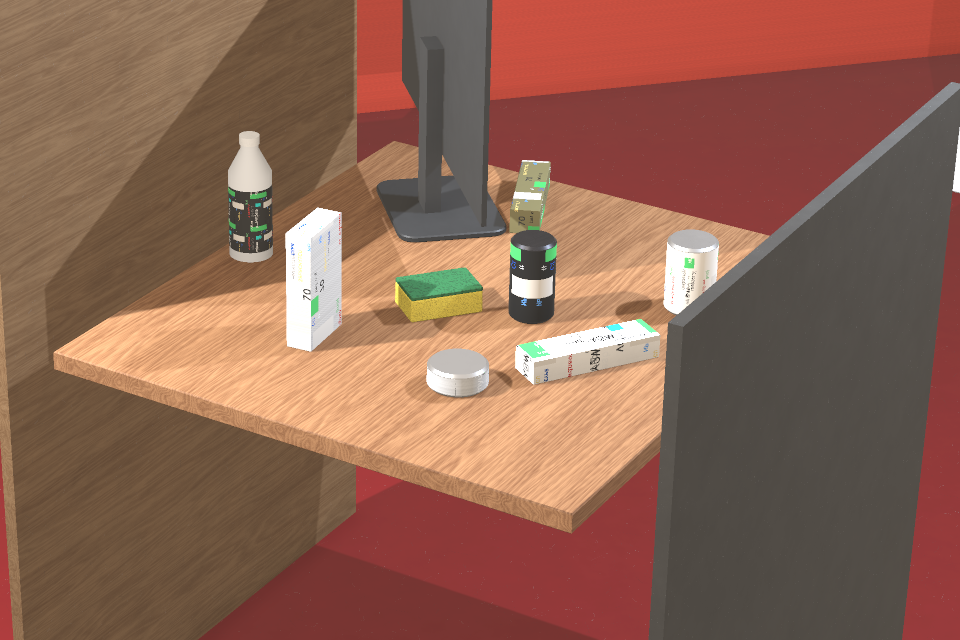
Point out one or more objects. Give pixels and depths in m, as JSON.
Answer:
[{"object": "monitor", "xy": [446, 123], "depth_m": 4.046}, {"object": "box", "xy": [587, 351], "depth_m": 3.676}]

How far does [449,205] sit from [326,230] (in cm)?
49.7

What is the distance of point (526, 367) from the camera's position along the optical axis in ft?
12.028

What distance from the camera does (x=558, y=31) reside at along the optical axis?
652.6 centimetres

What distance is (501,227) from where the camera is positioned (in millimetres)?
4090

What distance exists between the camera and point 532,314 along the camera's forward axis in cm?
381.1

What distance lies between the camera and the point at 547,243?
3.779m

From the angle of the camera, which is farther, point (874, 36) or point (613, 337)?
point (874, 36)

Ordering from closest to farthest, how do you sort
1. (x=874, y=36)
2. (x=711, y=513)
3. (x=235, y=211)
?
(x=711, y=513) < (x=235, y=211) < (x=874, y=36)

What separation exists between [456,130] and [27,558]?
0.895m

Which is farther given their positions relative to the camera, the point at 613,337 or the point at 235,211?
the point at 235,211

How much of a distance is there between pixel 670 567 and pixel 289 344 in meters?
0.719

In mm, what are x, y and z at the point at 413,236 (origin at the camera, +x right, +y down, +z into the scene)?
(-101, -127, 4054)

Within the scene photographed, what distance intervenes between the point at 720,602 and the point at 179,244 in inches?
42.49

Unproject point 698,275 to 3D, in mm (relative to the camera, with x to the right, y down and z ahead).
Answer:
(313, -64, 3817)

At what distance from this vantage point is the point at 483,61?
3762 millimetres

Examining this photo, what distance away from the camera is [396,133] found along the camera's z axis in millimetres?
6351

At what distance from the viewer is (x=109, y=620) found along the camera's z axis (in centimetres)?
415.9
